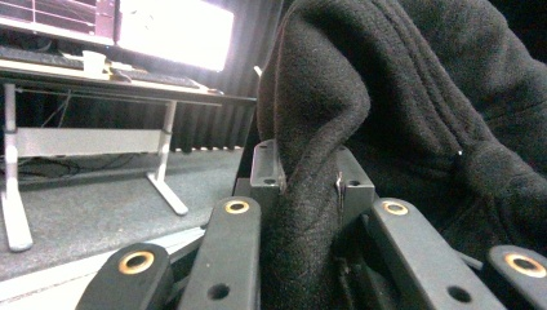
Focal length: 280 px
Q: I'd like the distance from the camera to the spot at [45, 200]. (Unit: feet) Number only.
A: 4.7
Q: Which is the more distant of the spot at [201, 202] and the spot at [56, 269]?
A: spot at [201, 202]
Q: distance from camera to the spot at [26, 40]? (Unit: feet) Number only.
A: 3.9
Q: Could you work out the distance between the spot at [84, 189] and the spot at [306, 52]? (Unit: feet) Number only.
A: 6.2
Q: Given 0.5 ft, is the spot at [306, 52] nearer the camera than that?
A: Yes
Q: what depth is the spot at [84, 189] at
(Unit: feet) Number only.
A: 5.3
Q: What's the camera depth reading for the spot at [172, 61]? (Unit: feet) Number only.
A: 5.1
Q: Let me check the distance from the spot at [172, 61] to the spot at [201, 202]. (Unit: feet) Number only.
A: 2.9
